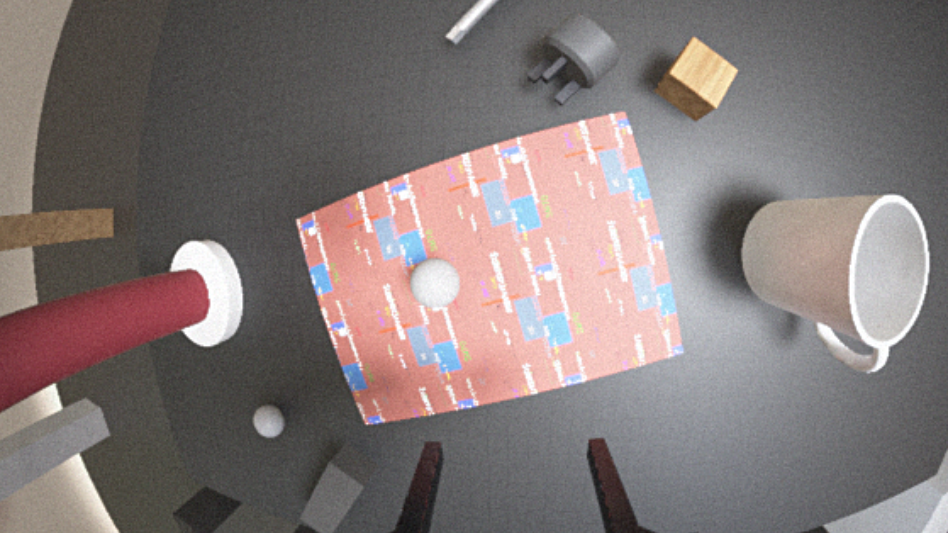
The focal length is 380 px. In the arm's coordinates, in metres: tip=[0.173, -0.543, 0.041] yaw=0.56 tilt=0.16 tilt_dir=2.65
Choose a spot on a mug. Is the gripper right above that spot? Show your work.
Mug: at (819, 269)
Spot straight below the gripper: (525, 368)
Gap right in the image: about 0.146 m
Gap up in the image: about 0.065 m
Image right, in the arm's axes = (cos(yaw), sin(yaw)) = (cos(0.56), sin(0.56)) = (0.847, 0.531)
Image up, in the arm's axes = (-sin(yaw), cos(yaw)) = (-0.531, 0.847)
Move = gap right * image right + gap up * image up = 0.146 * (0.847, 0.531) + 0.065 * (-0.531, 0.847) = (0.089, 0.133) m
Target = tip + move = (0.173, -0.543) + (0.089, 0.133) = (0.262, -0.410) m
Distance to move = sqrt(0.089^2 + 0.133^2) = 0.160 m
Lined up (within 0.02 m)? 0.160 >= 0.02, so no
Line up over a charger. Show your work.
Charger: at (575, 55)
Spot straight below the gripper: (525, 368)
Gap right in the image: about 0.030 m
Gap up in the image: about 0.175 m
Image right, in the arm's axes = (cos(yaw), sin(yaw)) = (cos(0.56), sin(0.56)) = (0.847, 0.531)
Image up, in the arm's axes = (-sin(yaw), cos(yaw)) = (-0.531, 0.847)
Move = gap right * image right + gap up * image up = 0.030 * (0.847, 0.531) + 0.175 * (-0.531, 0.847) = (-0.068, 0.164) m
Target = tip + move = (0.173, -0.543) + (-0.068, 0.164) = (0.105, -0.379) m
Distance to move = sqrt((-0.068)^2 + 0.164^2) = 0.178 m
Lined up to begin with (within 0.02 m)? 0.178 >= 0.02, so no
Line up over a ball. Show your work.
Ball: at (434, 282)
Spot straight below the gripper: (525, 368)
Gap right in the image: about -0.043 m
Gap up in the image: about 0.055 m
Image right, in the arm's axes = (cos(yaw), sin(yaw)) = (cos(0.56), sin(0.56)) = (0.847, 0.531)
Image up, in the arm's axes = (-sin(yaw), cos(yaw)) = (-0.531, 0.847)
Move = gap right * image right + gap up * image up = -0.043 * (0.847, 0.531) + 0.055 * (-0.531, 0.847) = (-0.066, 0.024) m
Target = tip + move = (0.173, -0.543) + (-0.066, 0.024) = (0.107, -0.519) m
Distance to move = sqrt((-0.066)^2 + 0.024^2) = 0.070 m
Lined up to begin with (within 0.02 m)? 0.070 >= 0.02, so no
